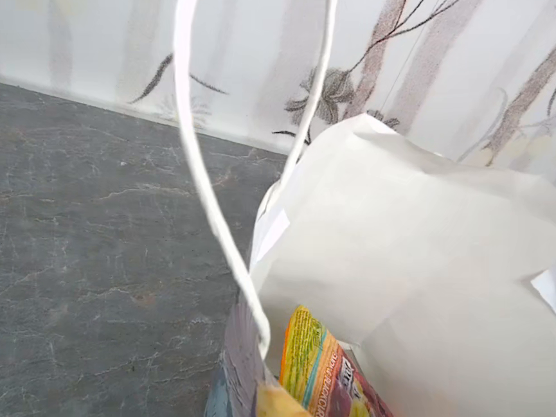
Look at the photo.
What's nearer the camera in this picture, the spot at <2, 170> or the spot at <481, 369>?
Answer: the spot at <481, 369>
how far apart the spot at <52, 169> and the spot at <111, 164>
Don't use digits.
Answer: seven centimetres
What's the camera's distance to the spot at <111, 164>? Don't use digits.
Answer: fifty-one centimetres
